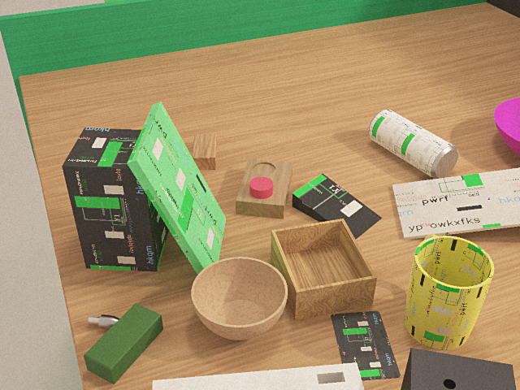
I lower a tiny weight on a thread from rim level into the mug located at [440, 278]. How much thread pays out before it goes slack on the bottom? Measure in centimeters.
about 9 cm
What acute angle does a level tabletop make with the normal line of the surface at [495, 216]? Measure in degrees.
about 78°
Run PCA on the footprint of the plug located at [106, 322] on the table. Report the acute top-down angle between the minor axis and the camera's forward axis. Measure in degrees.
about 9°
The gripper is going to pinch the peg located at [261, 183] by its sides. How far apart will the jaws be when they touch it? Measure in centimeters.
about 3 cm
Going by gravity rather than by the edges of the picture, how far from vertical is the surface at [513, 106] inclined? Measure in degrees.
about 27°
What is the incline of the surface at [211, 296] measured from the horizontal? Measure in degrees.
about 56°
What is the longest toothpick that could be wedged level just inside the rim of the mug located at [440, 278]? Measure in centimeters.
about 7 cm
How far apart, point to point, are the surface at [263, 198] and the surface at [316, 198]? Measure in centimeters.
about 7 cm
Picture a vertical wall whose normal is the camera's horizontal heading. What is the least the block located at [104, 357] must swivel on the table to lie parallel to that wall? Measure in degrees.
about 60°
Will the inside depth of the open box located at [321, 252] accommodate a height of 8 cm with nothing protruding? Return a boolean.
false
